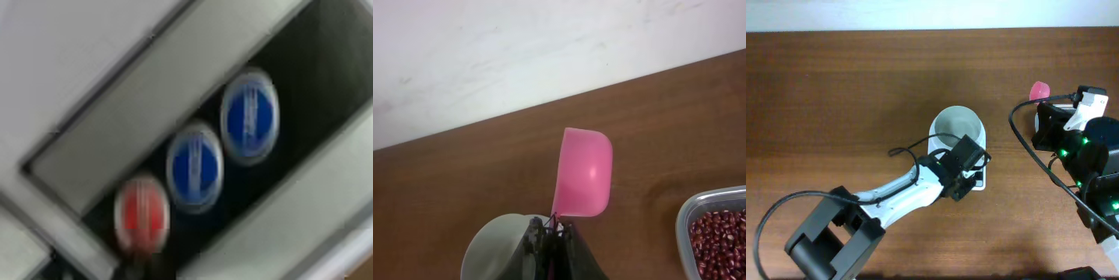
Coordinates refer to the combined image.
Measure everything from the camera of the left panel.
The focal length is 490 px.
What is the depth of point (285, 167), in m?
0.095
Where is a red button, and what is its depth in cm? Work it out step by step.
Pixel: (140, 214)
Edge pixels: (114, 216), (169, 216)
Span in pixels = 169 − 114 = 55 px
True span ≈ 1.1 cm
Distance from the camera = focal length × true span / span in pixels = 490 × 1.1 / 55 = 9.8 cm
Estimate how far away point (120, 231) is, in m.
0.097
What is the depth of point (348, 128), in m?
0.093
